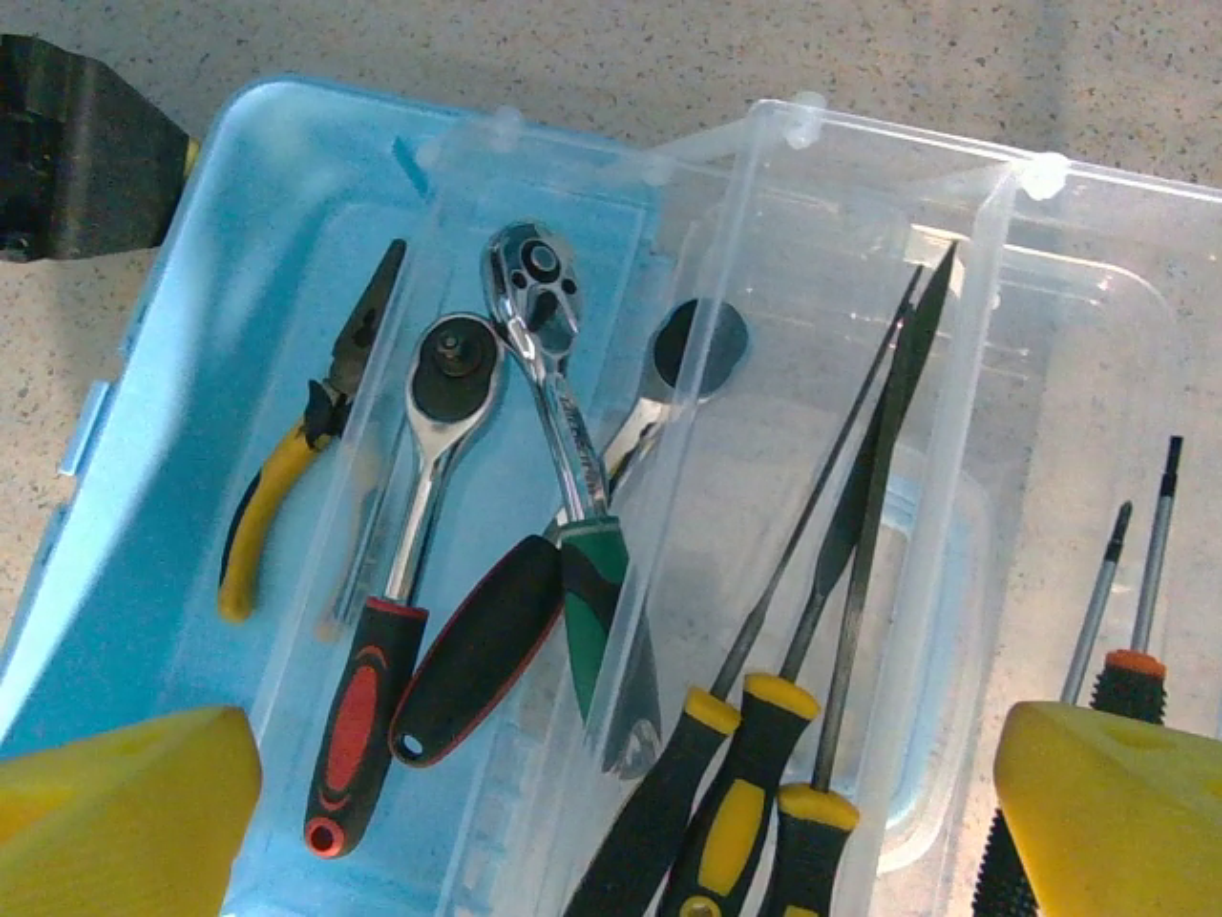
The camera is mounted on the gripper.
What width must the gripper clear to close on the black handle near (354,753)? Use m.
Around 0.016 m across.
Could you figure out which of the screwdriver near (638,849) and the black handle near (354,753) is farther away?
Probably the black handle.
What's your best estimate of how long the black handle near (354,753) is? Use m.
I make the black handle near (354,753) about 0.066 m.
